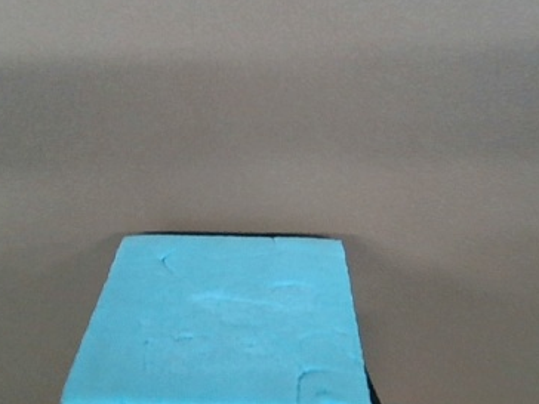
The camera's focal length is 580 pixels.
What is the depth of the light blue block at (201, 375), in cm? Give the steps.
Physical size: about 5.9 cm
Opposite edges: (70, 375), (365, 375)
Size in pixels = 365 - 70 = 295 px
Depth = focal length * physical size / size in pixels = 580 * 5.9 / 295 = 11.6 cm
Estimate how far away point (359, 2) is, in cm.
14.7
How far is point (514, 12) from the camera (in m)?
0.148
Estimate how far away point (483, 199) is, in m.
0.165
